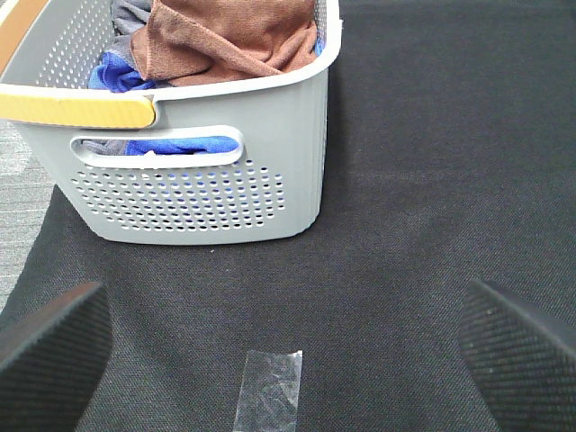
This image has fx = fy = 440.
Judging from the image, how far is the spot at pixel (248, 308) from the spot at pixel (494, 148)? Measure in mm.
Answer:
318mm
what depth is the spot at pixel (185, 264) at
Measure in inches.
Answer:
16.5in
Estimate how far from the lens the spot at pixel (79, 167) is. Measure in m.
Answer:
0.340m
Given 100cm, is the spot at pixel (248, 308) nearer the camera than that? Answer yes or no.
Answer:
yes
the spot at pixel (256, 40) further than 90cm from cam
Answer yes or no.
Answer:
no
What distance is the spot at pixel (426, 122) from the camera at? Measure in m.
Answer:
0.525m
